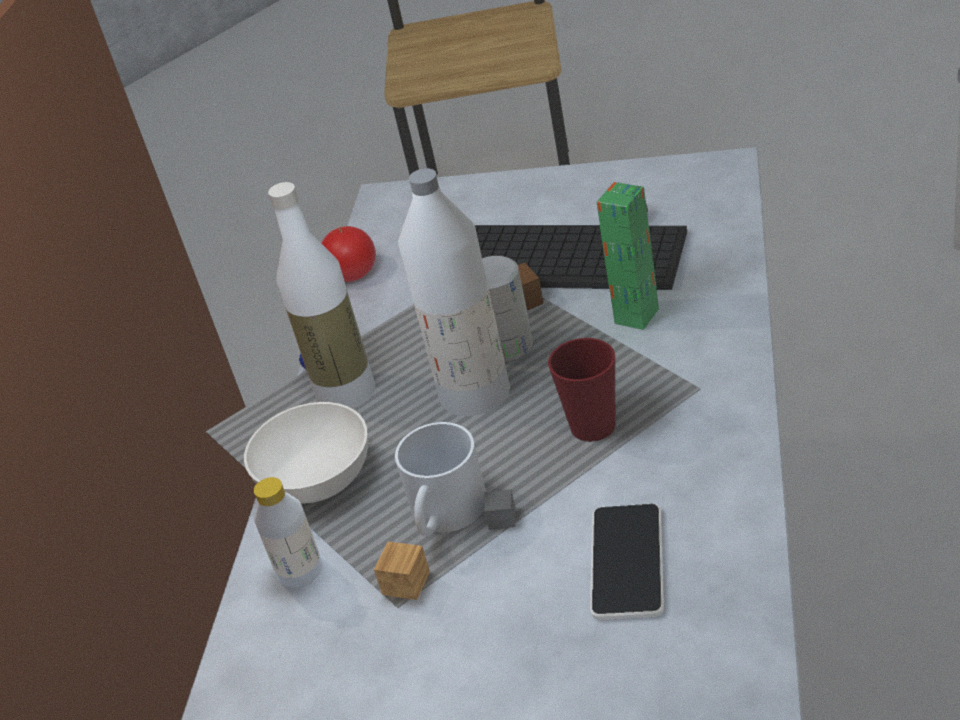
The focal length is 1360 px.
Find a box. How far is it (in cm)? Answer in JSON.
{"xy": [628, 254], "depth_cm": 162.5}
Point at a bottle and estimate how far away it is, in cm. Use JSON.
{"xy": [286, 534], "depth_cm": 141.2}
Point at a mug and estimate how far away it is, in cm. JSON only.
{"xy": [446, 491], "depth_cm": 144.4}
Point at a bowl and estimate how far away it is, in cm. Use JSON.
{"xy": [309, 450], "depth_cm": 161.5}
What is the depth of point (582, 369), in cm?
155.7
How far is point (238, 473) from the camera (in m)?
2.393
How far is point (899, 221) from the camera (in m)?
3.322
